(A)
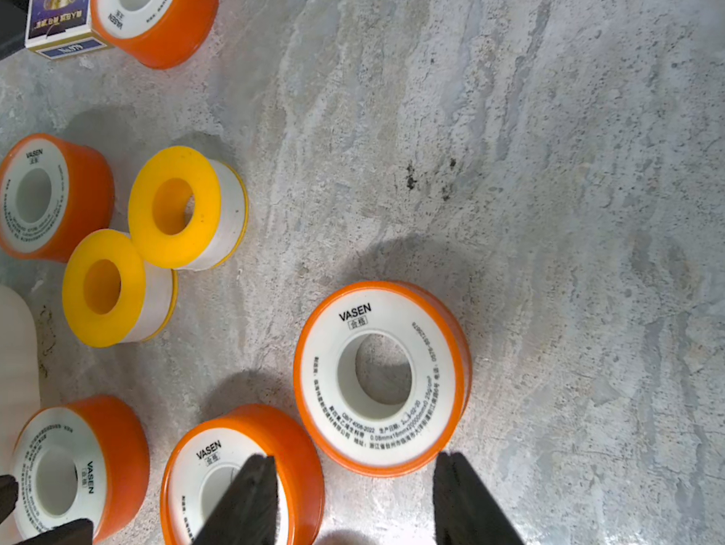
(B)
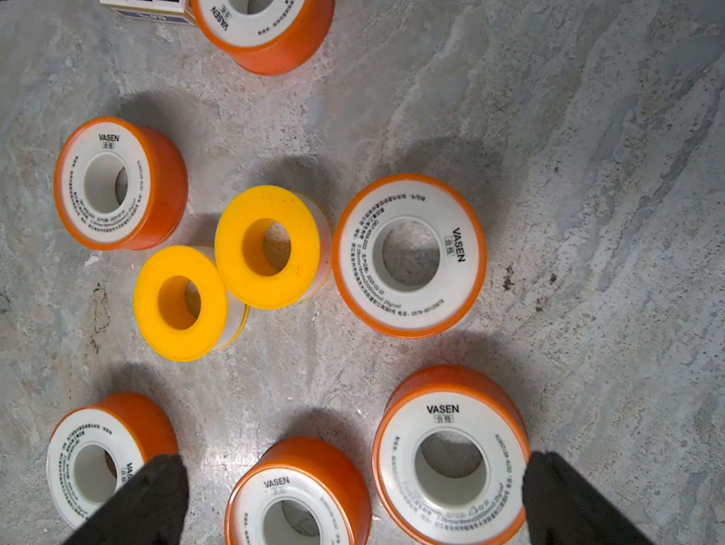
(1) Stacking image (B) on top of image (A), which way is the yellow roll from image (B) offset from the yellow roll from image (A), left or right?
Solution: Right
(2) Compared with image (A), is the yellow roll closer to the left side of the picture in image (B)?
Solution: No
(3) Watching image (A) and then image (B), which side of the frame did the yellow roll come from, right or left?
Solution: Left
